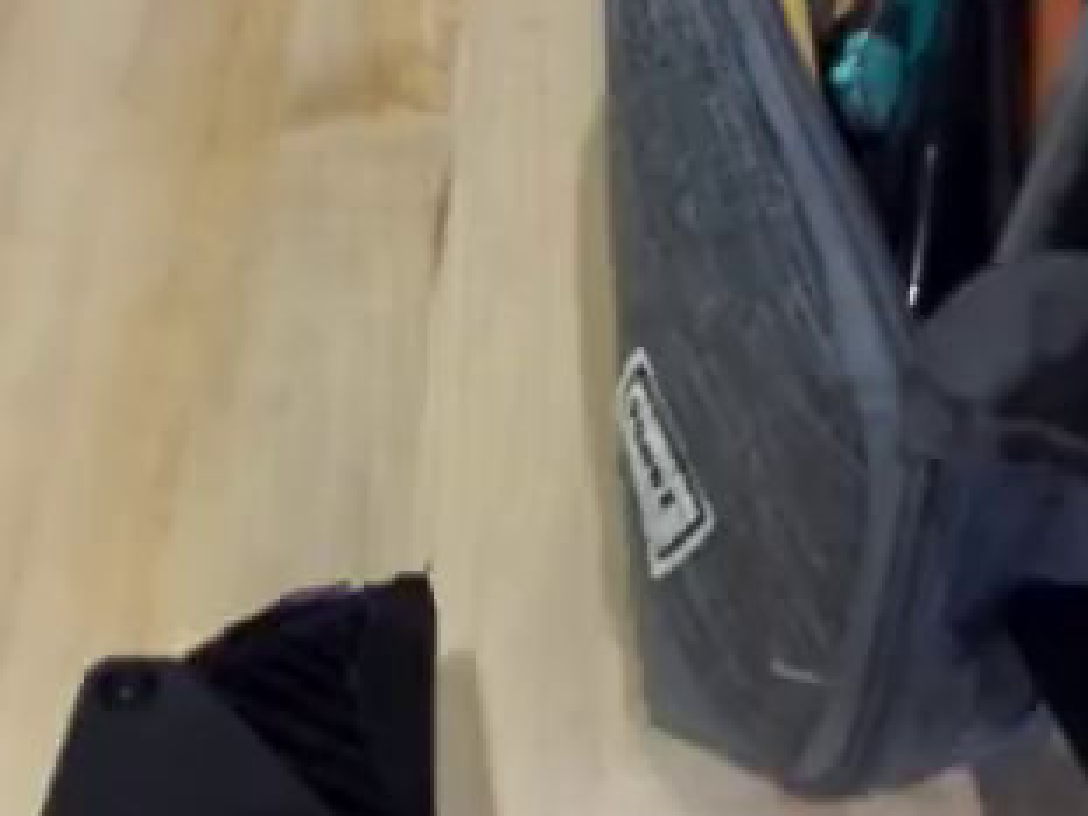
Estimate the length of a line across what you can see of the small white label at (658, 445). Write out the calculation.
Real size ≈ 3.9 cm
Opposite edges: (638, 351), (685, 563)
Size in pixels = √((685 − 638)² + (563 − 351)²) = 217 px
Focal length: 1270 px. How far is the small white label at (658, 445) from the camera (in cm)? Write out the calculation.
Depth = focal length × real size / size in pixels = 1270 × 3.9 / 217 = 22.8 cm
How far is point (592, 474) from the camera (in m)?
0.28
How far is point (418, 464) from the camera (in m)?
0.29
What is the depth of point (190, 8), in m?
0.35
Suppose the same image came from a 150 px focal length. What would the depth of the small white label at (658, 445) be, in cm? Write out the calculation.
Depth = focal length × real size / size in pixels = 150 × 3.9 / 217 = 2.7 cm
